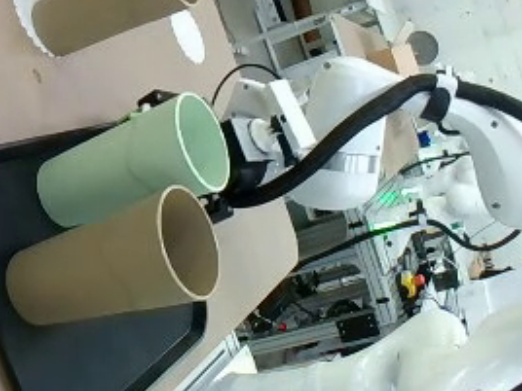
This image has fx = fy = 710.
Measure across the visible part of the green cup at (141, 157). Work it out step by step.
Actual span ≈ 17.3 cm
Endpoints: (37, 183), (222, 137)
Span in pixels = √((222 − 37)² + (183 − 137)²) = 191 px
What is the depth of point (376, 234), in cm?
247.3
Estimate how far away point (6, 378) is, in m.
0.531
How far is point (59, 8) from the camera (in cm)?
67.1
